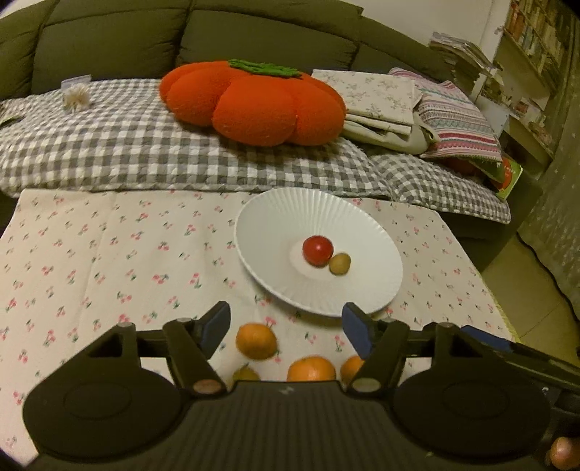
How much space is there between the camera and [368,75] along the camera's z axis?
0.648 metres

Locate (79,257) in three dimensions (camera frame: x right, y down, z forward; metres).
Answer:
(-0.247, 0.016, 0.252)

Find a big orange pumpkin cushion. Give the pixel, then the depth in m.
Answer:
(254, 101), 0.356 m

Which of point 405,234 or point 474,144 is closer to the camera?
point 405,234

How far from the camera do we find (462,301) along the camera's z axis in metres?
0.358

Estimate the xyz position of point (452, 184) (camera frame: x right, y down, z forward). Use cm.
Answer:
(42.9, -15.3, 59.3)

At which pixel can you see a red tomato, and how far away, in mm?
(317,250), 321 mm

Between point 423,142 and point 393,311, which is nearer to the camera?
point 393,311

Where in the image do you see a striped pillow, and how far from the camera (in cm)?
[453, 116], 59.7 cm

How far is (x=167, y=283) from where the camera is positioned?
0.881 ft

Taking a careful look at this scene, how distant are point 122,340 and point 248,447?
0.062 m

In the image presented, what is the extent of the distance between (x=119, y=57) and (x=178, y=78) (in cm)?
47.7

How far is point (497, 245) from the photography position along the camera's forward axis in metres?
0.828

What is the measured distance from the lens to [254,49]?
2.251ft

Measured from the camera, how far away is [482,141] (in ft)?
1.925

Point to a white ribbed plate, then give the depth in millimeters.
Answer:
(276, 232), 343 millimeters

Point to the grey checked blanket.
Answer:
(109, 145)

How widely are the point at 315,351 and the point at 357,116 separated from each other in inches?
21.94

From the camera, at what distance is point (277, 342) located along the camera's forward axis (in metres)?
0.255

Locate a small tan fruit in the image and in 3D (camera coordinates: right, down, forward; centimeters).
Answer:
(340, 263), at (6.4, 2.4, 32.3)

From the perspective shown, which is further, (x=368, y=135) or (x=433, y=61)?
(x=433, y=61)

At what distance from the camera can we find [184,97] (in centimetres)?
35.0

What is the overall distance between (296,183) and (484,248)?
822 millimetres
